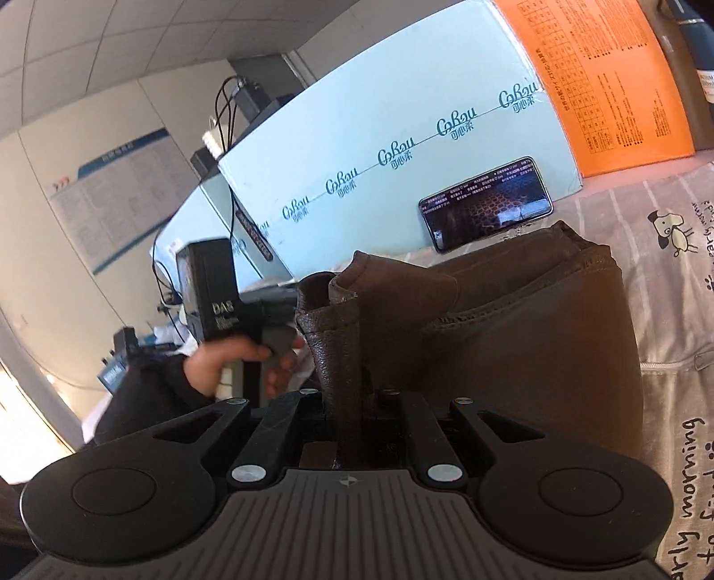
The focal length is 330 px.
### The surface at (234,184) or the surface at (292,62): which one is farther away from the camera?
The surface at (292,62) is further.

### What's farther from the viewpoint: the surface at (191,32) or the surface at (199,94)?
The surface at (199,94) is the farther one.

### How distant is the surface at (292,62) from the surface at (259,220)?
Roughly 4.12 m.

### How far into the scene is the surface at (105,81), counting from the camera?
1.66 m, roughly.

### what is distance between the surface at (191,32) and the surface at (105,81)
My estimate is 0.80 m.

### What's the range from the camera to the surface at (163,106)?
Its depth is about 2.14 m.

